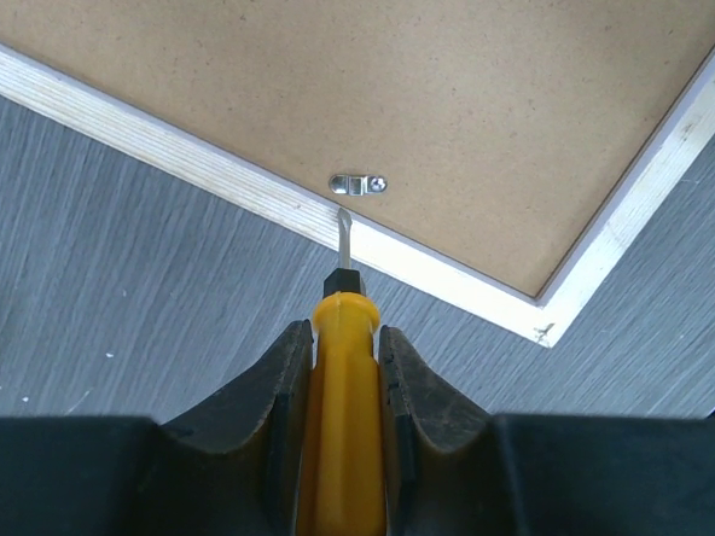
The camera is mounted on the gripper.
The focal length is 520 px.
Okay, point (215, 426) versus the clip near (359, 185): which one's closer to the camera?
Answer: Point (215, 426) is closest.
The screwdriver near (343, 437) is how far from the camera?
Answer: Approximately 4.1 inches.
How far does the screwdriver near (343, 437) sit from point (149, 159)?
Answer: Straight line: 6.1 inches.
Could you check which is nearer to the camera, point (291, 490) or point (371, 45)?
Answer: Point (291, 490) sits closer.
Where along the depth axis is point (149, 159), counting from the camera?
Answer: About 8.3 inches from the camera.
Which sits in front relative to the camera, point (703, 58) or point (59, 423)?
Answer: Point (59, 423), by the look of it.
